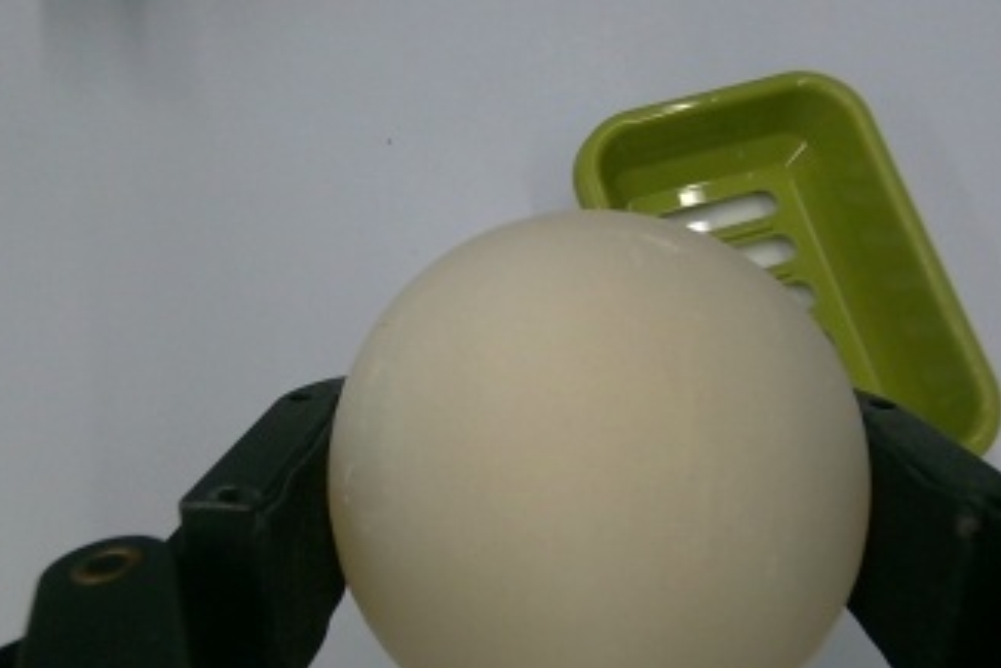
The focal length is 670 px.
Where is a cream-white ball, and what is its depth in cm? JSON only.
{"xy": [599, 472], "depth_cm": 7.1}
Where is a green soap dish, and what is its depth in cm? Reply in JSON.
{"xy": [753, 161], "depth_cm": 22.4}
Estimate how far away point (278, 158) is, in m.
0.250
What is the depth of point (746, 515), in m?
0.071
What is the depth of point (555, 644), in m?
0.071
